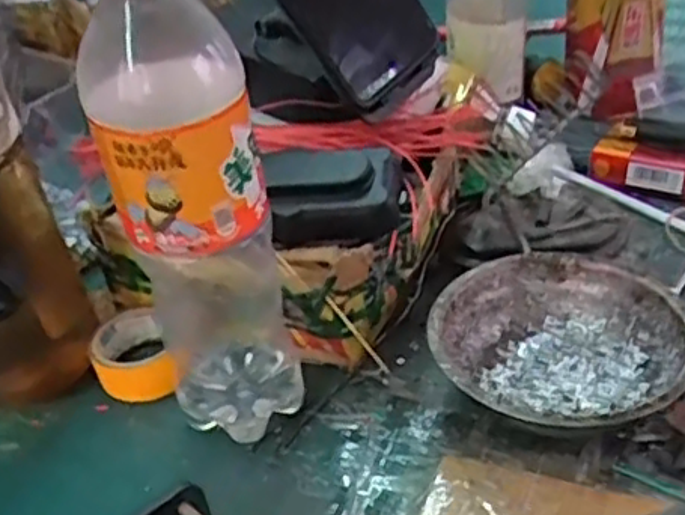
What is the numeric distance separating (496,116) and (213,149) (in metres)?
0.327

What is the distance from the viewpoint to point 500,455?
395 millimetres

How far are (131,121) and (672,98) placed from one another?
1.459 feet

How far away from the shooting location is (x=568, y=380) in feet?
1.379

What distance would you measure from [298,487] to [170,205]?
0.147m

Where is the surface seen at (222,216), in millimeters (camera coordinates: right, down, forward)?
(-48, -16, 347)

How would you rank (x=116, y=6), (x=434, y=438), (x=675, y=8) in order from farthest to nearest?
(x=675, y=8) > (x=434, y=438) > (x=116, y=6)

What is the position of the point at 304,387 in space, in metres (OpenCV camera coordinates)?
(-0.020, 0.069, 0.445)

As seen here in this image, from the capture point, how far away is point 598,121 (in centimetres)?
65.1

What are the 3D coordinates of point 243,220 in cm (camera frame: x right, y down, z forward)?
(-4.0, -1.4, 35.4)

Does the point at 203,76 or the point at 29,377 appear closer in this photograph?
the point at 203,76

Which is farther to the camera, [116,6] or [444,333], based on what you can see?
[444,333]

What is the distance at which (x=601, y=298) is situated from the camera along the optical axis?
454 mm

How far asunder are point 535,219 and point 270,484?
247 millimetres

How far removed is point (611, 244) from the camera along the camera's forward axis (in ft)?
1.707

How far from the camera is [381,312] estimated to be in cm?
46.1

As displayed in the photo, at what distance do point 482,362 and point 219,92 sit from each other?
204 mm

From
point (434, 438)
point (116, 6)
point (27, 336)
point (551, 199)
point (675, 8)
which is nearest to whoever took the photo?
point (116, 6)

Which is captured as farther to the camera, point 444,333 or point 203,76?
point 444,333

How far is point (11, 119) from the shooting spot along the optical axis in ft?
1.312

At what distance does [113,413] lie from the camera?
451 millimetres

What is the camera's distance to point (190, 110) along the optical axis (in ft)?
1.085

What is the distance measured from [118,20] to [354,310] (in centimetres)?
19.0
